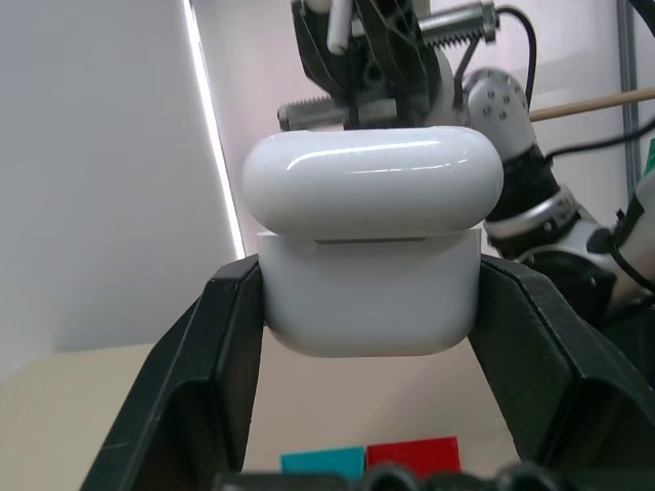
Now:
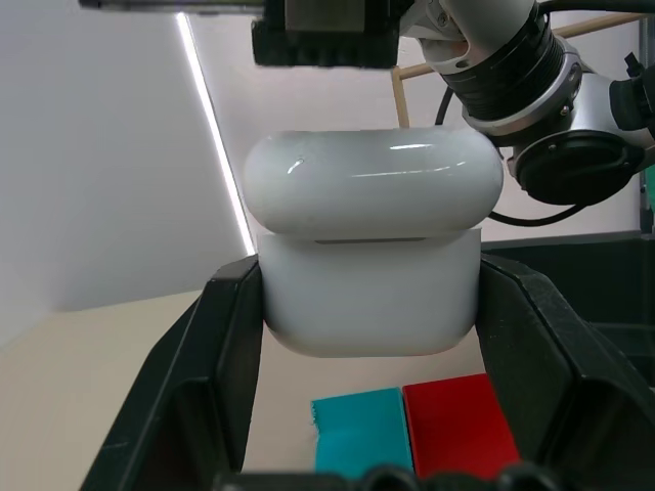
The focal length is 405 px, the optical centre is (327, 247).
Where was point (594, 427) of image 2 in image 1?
on the gripper
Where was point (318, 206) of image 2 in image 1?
moved
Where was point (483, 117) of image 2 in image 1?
hidden
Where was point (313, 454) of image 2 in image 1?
out of view
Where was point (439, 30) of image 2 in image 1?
hidden
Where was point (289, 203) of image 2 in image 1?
moved
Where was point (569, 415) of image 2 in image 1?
on the gripper
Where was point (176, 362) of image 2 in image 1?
on the gripper
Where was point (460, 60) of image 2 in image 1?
hidden
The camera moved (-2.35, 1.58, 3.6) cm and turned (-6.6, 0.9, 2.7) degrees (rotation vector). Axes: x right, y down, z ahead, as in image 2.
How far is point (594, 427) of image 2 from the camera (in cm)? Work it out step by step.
Same point in image 1: it moves with the camera, so can't triangulate
Estimated depth: about 6.0 cm
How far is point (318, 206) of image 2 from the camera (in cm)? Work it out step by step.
Same point in image 1: it moved, so can't triangulate
Estimated depth: about 7.3 cm
